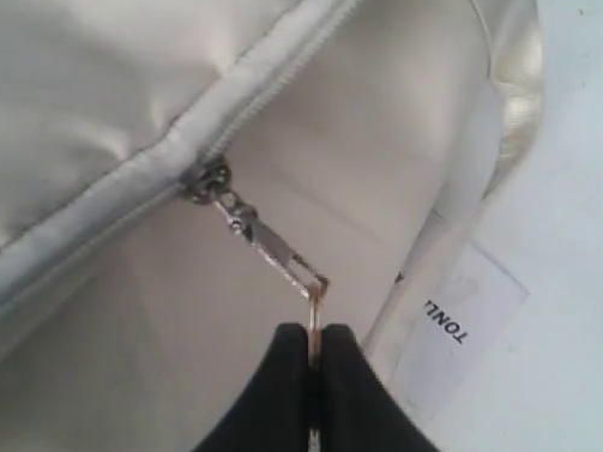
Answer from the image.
1. Give a pixel on a white printed label, and its distance along the optical axis in cm.
(458,321), 23.6 centimeters
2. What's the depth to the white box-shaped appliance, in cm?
Not in frame.
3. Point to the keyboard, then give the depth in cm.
Keyboard not visible.
4. What is the depth value of the spot at (583,49), in cm?
28.1 centimeters.
5. Work out how far the spot at (412,116) is from the camera's viewpoint. Measure in cm.
25.7 centimeters.
